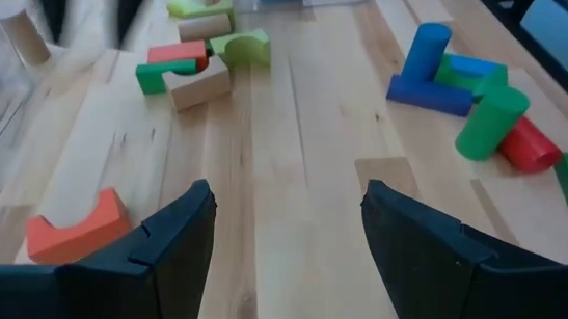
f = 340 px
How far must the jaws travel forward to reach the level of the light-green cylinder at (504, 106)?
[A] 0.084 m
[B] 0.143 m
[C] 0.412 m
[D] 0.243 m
[B]
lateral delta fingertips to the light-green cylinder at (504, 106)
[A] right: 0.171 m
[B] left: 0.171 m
[A]
